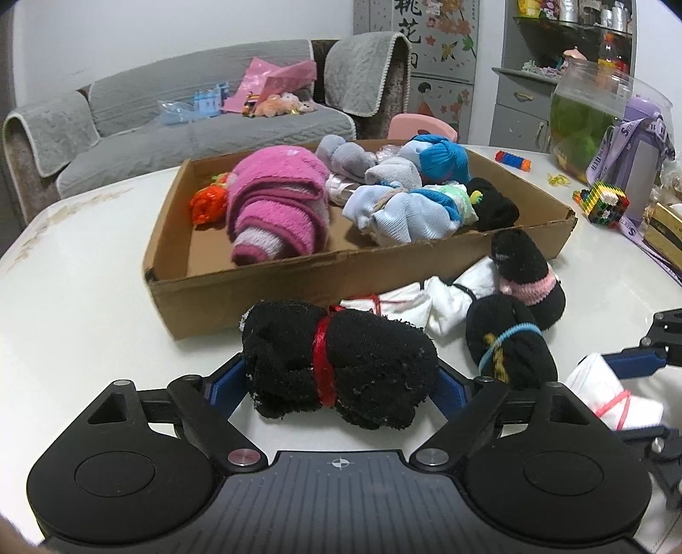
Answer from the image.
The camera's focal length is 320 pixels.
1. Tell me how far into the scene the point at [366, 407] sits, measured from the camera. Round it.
12 cm
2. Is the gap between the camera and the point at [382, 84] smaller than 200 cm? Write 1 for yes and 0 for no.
1
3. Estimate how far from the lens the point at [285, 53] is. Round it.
122 cm
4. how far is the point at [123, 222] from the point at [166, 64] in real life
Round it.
139 cm
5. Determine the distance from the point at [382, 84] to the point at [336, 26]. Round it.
79 cm
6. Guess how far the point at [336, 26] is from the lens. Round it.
127 cm
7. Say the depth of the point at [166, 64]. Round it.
106 cm
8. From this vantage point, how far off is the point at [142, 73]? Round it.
104 cm
